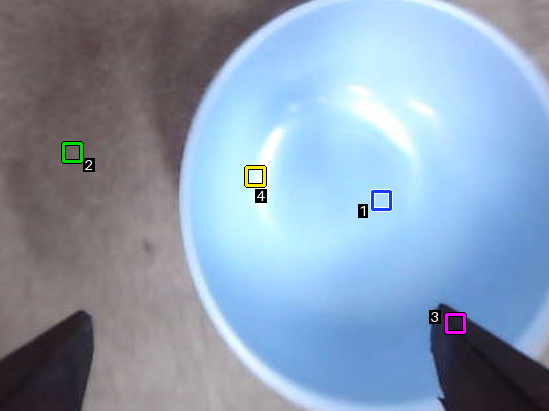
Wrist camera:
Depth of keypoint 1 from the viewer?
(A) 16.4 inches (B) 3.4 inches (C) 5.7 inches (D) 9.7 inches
D

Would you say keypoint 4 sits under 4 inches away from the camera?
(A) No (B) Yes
A

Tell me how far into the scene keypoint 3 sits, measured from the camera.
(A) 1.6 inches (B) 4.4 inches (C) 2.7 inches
B

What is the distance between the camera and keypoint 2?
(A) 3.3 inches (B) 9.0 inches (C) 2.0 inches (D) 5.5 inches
B

